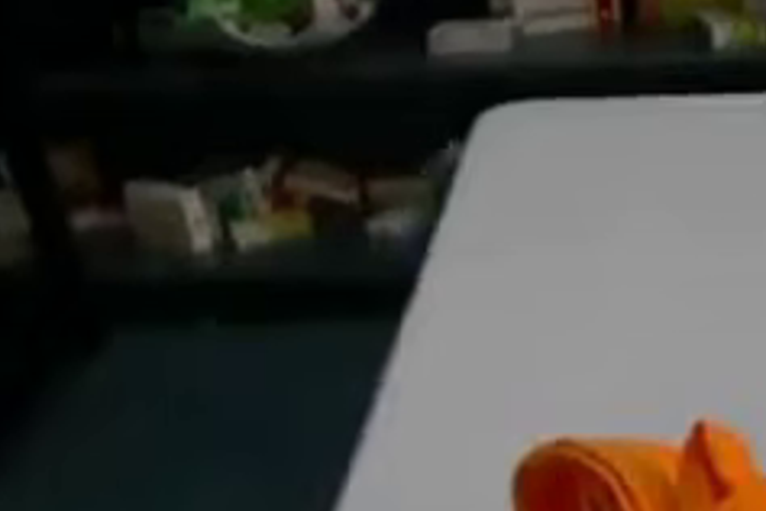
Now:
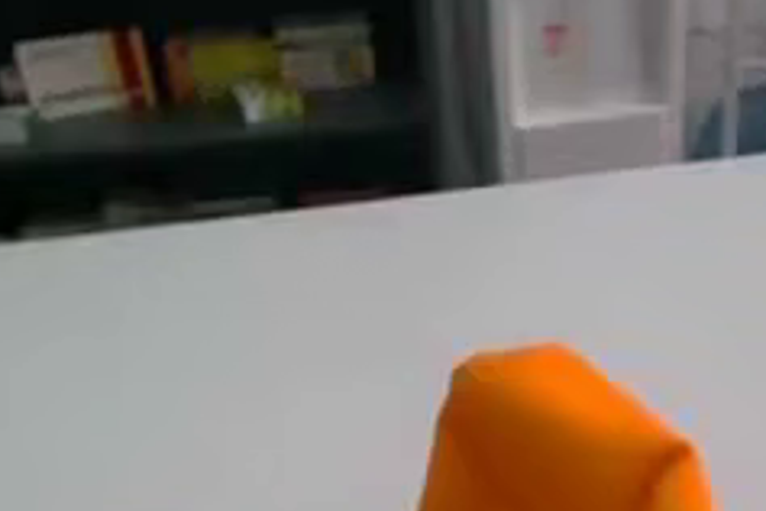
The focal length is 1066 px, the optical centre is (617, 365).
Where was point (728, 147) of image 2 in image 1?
out of view
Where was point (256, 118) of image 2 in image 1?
[722, 44]
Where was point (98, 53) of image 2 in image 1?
out of view
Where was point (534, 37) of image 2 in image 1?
out of view
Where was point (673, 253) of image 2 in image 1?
out of view
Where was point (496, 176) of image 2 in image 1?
out of view
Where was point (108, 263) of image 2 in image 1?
out of view
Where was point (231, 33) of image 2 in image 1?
out of view
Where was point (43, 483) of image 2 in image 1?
out of view
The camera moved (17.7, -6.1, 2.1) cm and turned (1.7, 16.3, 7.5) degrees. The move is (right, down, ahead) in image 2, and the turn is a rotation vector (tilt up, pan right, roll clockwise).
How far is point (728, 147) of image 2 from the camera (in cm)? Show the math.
In image 1: out of view, so can't triangulate
Depth ≈ 185.0 cm
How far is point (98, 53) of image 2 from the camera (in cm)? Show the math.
In image 1: out of view, so can't triangulate
Depth ≈ 162.1 cm
